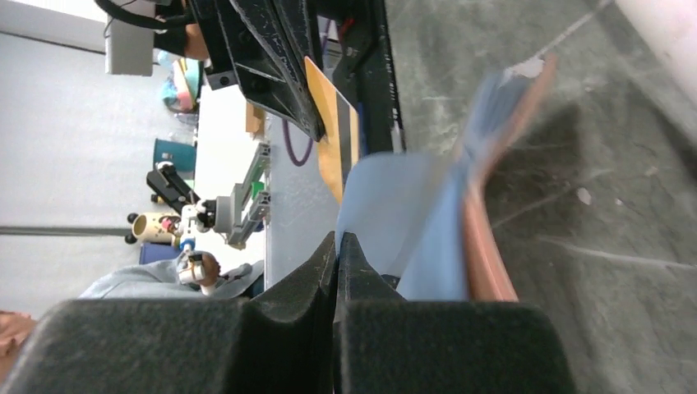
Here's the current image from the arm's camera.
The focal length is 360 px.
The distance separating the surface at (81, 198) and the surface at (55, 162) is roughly 315 mm.
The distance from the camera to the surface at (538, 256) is 188 mm.
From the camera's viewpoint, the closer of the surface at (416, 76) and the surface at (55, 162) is the surface at (416, 76).
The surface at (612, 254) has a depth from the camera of 155 mm.
